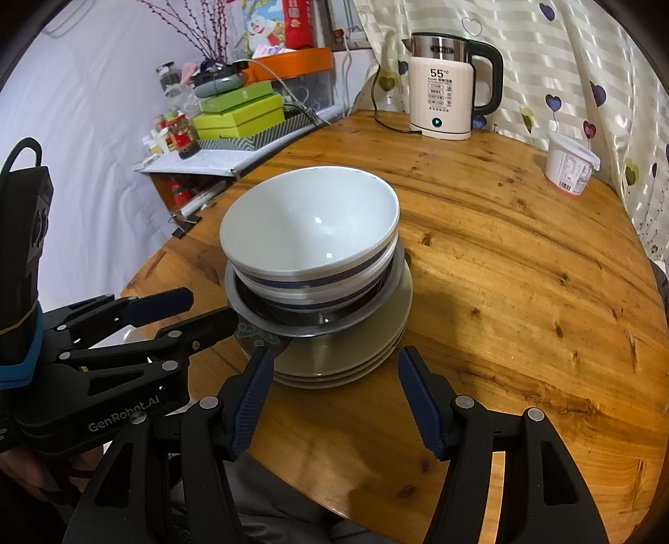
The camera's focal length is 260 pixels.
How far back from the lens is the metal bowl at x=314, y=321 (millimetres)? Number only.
145

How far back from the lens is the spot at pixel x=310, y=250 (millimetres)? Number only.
194

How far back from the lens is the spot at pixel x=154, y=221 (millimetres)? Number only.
943

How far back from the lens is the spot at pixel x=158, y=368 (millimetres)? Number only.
79

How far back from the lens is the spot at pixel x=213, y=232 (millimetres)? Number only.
327

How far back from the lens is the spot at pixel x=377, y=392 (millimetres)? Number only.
173

